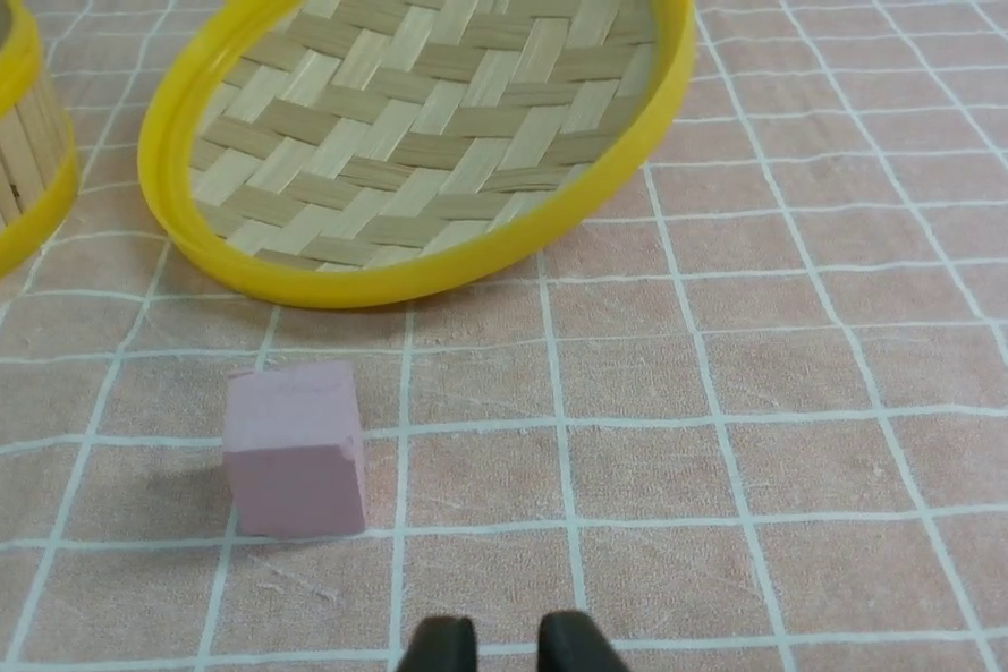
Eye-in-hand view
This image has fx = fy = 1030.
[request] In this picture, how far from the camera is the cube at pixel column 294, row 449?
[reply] 247 mm from the camera.
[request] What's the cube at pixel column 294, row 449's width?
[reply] Close to 34 mm.
